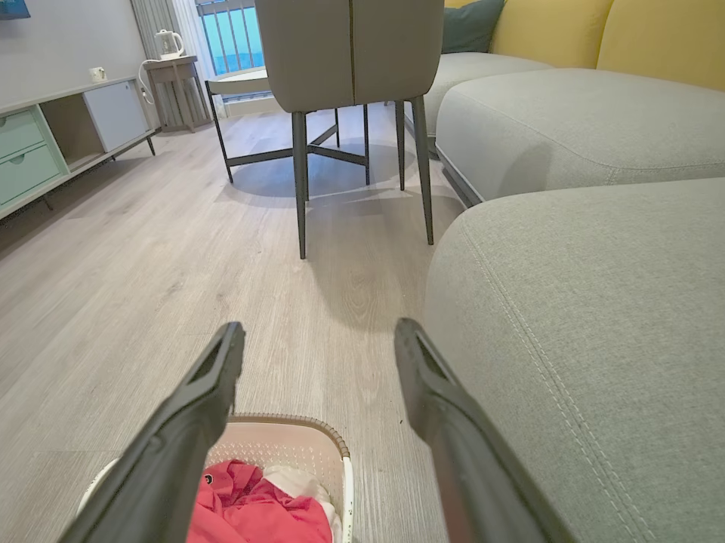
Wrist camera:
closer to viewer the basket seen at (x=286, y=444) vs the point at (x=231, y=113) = The basket seen at (x=286, y=444).
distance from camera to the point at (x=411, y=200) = 1.41 m.
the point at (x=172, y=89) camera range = 2.68 m.
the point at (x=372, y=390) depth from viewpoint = 0.70 m.
